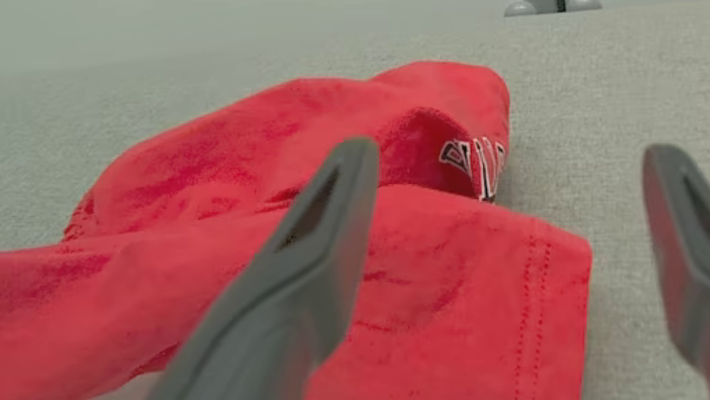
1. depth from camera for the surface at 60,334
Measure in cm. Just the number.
22.5
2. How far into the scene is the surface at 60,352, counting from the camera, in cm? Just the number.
22.2
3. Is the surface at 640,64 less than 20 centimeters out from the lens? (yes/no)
No.
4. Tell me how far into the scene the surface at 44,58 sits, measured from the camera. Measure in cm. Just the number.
99.9
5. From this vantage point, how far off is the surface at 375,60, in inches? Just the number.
16.7
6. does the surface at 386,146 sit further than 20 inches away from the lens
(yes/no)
No.
